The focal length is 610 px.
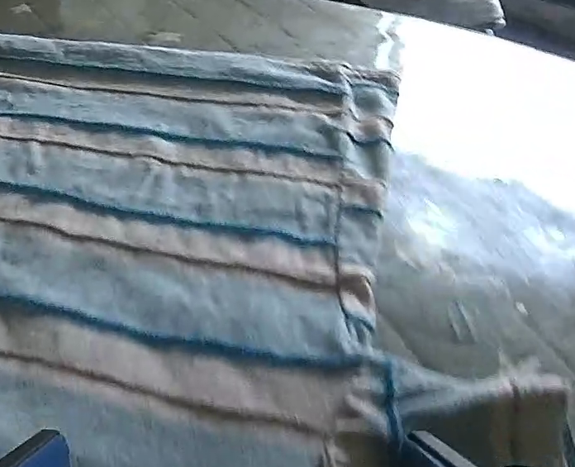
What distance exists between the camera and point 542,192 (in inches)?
12.03

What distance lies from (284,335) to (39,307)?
8.9 centimetres

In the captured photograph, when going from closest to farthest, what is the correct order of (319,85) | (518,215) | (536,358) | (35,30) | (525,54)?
(536,358) → (518,215) → (319,85) → (35,30) → (525,54)

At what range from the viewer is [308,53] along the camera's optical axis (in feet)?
1.37

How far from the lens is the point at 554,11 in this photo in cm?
158.7

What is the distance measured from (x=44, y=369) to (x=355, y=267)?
0.12 metres

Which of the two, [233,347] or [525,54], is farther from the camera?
[525,54]

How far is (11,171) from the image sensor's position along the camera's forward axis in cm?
27.4

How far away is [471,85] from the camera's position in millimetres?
405

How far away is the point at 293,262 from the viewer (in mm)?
236

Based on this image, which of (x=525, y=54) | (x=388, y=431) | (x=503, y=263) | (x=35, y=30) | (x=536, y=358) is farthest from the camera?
(x=525, y=54)

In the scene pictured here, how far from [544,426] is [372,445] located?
56 millimetres

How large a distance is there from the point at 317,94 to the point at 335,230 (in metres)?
0.14

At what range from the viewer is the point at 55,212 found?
0.826ft

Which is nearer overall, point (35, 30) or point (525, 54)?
point (35, 30)

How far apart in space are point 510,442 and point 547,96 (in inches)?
12.54

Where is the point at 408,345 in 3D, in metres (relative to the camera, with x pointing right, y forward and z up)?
(0.042, 0.208, -0.038)

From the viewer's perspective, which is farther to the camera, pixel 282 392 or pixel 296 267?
pixel 296 267

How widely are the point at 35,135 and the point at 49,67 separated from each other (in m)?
0.09

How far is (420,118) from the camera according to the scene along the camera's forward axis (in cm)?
35.1

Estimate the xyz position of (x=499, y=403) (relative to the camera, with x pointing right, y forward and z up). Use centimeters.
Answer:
(6.6, 17.6, -5.1)

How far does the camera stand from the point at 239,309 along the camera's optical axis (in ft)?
0.70

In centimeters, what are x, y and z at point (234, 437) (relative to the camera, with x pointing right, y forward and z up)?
(-1.5, 17.1, -5.9)
